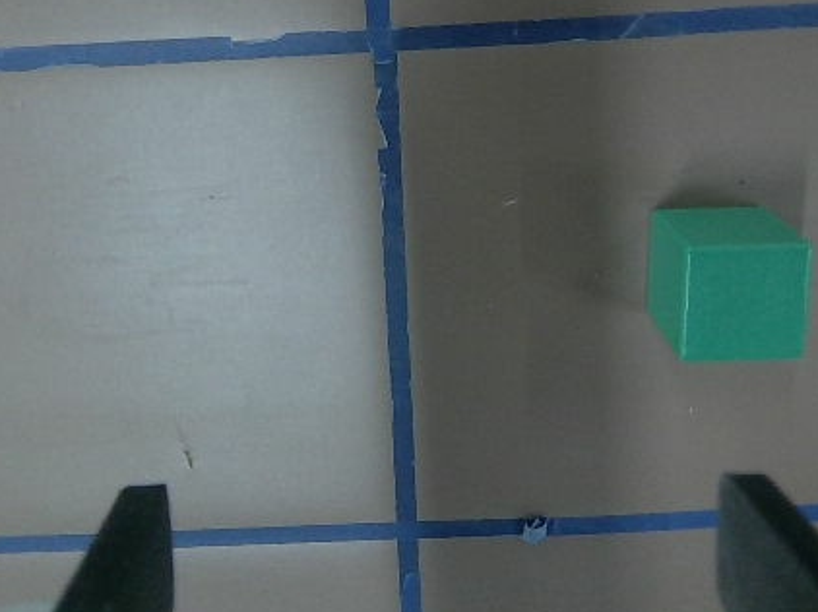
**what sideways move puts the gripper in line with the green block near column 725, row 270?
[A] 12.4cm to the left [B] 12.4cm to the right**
B

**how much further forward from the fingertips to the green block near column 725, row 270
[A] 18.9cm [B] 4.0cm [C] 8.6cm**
A

